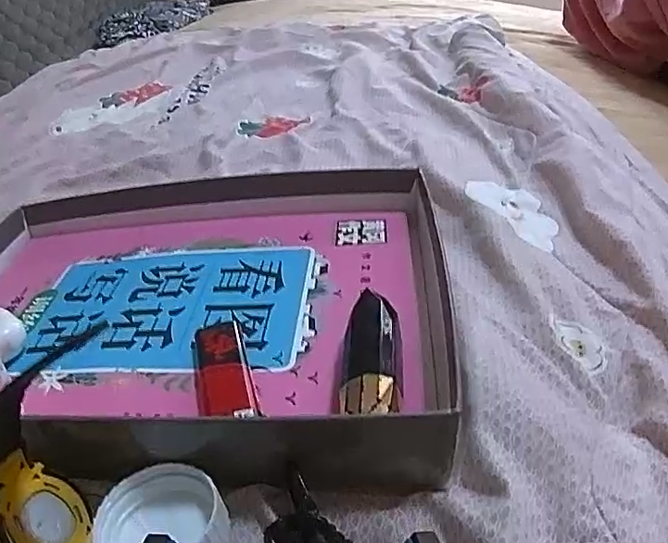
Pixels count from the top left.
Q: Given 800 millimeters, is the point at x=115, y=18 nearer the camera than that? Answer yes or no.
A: No.
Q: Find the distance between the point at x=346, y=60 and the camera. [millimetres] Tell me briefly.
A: 708 millimeters or so.
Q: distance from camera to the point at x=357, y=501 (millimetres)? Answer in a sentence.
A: It's roughly 201 millimeters from the lens.
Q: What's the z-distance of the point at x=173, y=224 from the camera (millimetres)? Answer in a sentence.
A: I'd say 397 millimeters.
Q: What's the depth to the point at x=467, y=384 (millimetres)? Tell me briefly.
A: 231 millimeters, roughly.
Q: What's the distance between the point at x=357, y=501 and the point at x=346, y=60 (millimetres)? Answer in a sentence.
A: I'd say 624 millimeters.
